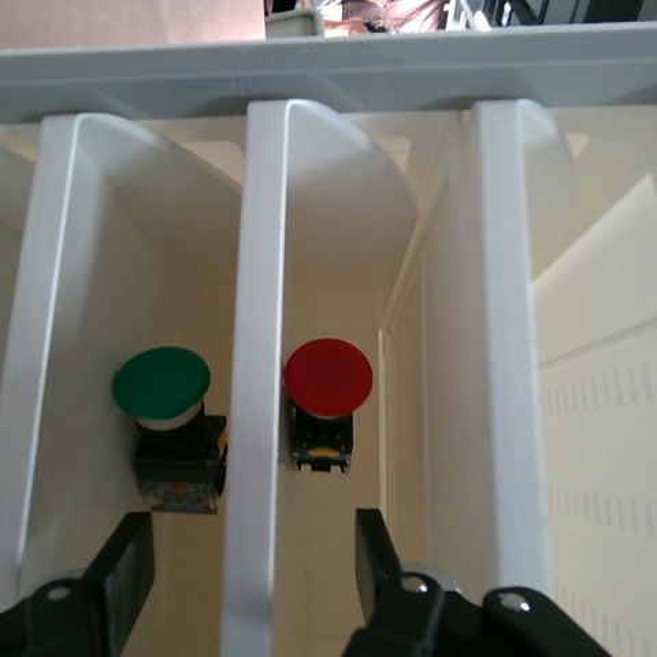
Prompt: Is the fingertip distance to the green-capped button at column 163, row 397 shorter than 44 millimeters? Yes or no?
Response: No

Prompt: Is the fingertip distance to the drawer at column 333, row 233 shorter than 60 millimeters? Yes or no?
Response: No

